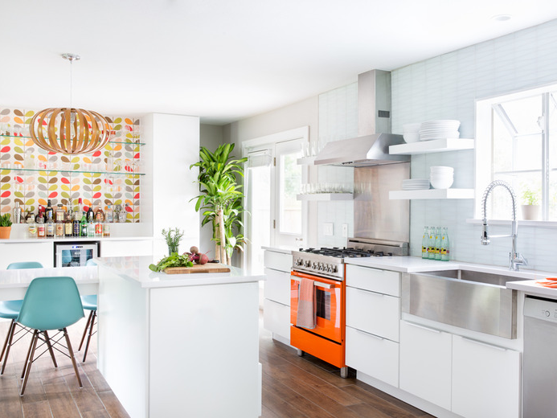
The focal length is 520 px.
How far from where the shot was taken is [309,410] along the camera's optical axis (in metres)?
3.32

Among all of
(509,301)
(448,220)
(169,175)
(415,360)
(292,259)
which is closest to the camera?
(509,301)

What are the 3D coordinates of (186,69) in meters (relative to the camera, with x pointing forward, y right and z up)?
(4.59, -0.81, 1.23)

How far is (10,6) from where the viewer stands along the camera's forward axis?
3.20 m

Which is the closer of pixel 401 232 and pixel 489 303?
pixel 489 303

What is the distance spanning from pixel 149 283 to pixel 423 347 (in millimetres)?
1740

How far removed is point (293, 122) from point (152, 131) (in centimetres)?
191

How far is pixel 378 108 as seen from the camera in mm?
4479

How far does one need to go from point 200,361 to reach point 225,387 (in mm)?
217

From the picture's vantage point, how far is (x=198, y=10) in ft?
10.6

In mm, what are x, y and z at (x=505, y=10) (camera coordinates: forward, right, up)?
(3079, 1367, 1191)

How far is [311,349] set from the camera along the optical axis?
4311 mm

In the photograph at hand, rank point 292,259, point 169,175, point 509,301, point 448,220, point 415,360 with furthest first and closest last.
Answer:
point 169,175 → point 292,259 → point 448,220 → point 415,360 → point 509,301

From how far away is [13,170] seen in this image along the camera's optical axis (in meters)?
6.44

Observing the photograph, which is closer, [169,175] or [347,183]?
[347,183]

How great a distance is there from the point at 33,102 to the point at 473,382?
5.52 meters

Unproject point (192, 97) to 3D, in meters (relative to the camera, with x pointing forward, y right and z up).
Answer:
(5.76, -0.95, 1.23)

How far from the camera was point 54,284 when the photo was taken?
139 inches

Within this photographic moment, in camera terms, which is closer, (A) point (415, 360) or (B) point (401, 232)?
(A) point (415, 360)

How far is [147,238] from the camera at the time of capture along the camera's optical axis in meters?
6.56

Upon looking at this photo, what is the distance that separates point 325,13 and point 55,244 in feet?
14.6

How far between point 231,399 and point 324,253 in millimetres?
1679

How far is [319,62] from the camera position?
170 inches
